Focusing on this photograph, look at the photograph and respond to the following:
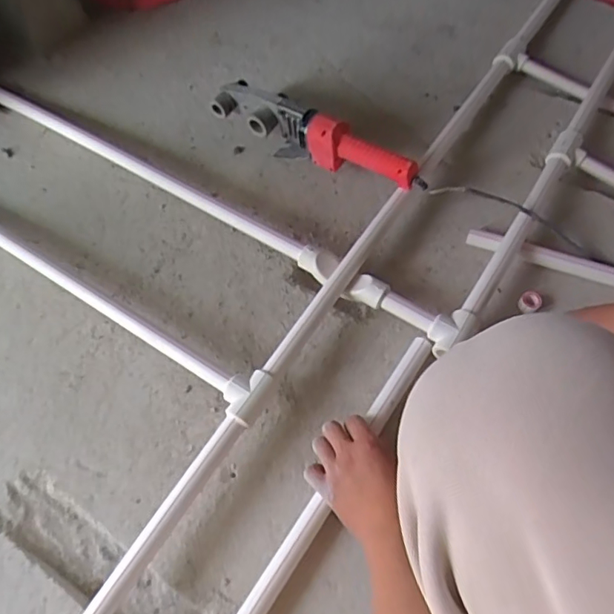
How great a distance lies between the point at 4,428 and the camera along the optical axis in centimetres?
66.9

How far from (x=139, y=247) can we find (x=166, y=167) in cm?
16.2

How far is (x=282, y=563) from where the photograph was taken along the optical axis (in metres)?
0.566

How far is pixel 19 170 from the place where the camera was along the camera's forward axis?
0.860m

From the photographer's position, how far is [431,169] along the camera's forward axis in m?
0.807

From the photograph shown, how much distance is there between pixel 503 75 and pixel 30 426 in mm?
907

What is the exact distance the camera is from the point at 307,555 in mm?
577

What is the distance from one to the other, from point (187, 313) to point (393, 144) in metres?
0.435

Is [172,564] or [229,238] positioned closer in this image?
[172,564]

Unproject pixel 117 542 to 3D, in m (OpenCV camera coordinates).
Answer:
(-0.221, 0.274, 0.610)

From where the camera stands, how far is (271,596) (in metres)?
0.561

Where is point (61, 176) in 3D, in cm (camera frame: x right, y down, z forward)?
(-39.8, -21.2, 85.0)

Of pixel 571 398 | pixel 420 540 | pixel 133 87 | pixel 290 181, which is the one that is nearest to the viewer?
pixel 571 398

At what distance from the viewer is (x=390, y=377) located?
65.9 cm

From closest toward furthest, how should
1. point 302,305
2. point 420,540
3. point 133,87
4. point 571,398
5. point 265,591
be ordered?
point 571,398
point 420,540
point 265,591
point 302,305
point 133,87

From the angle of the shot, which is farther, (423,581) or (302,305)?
(302,305)

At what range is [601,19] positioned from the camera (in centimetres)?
101.9

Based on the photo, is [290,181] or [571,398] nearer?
[571,398]

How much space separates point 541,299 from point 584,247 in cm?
12.0

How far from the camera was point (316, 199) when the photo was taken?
81.3cm

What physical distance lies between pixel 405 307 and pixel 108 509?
1.422 ft

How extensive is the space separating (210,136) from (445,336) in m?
0.514

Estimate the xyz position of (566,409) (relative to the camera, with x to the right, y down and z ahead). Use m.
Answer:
(0.105, 0.041, 0.211)
